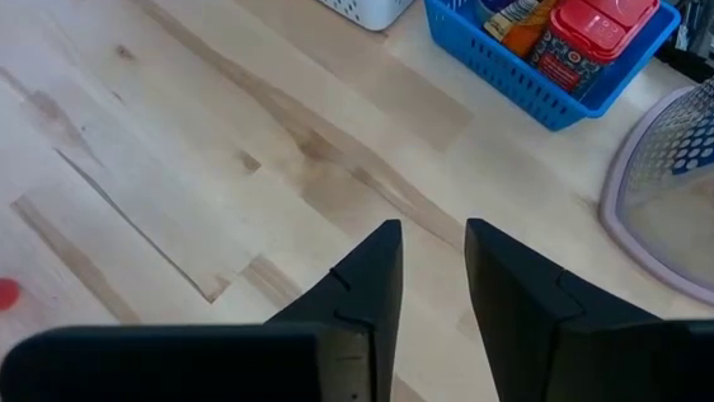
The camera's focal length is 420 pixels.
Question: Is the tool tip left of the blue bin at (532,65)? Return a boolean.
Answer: true

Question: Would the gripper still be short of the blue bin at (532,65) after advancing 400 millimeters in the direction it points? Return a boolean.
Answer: false

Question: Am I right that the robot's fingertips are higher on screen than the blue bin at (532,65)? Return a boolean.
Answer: false

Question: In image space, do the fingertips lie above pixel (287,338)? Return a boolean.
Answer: true

